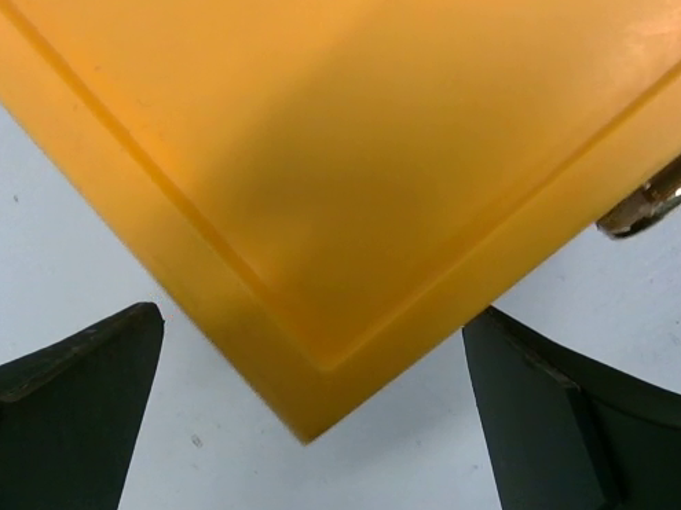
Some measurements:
**Question:** is point x=599, y=276 behind point x=147, y=187 depth-wise
**Answer:** yep

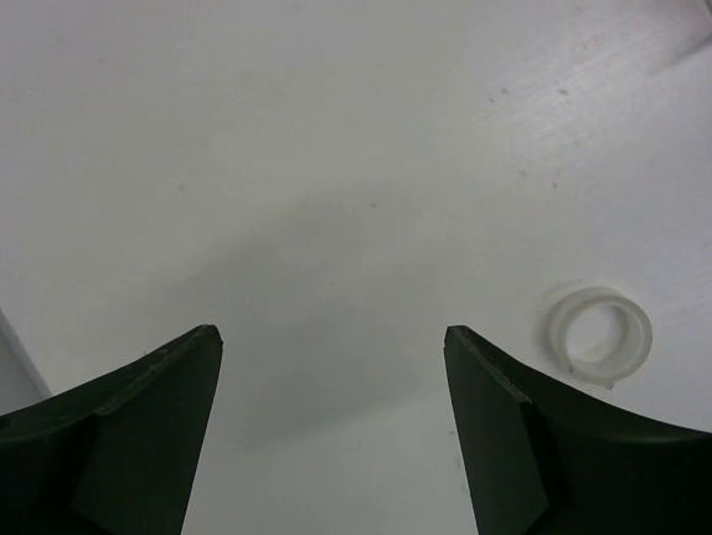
**Question:** is point x=479, y=503 behind point x=271, y=369 depth-wise
**Answer:** nope

